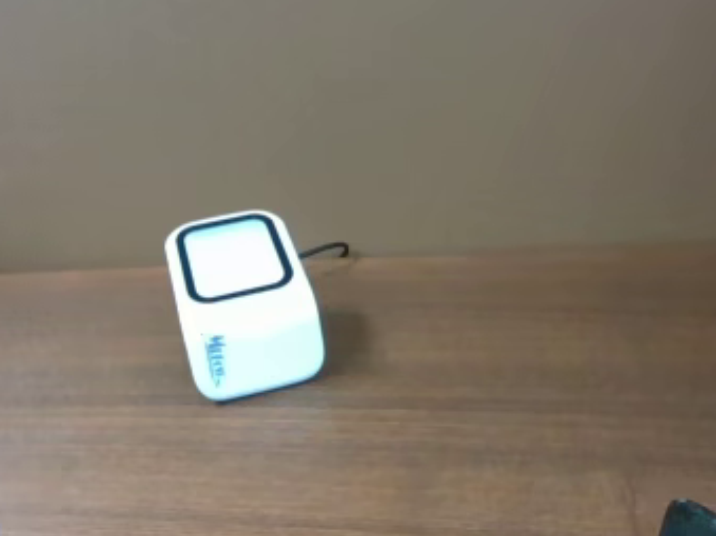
true width of the white scanner: 88 millimeters
camera range to the white scanner: 462 millimeters
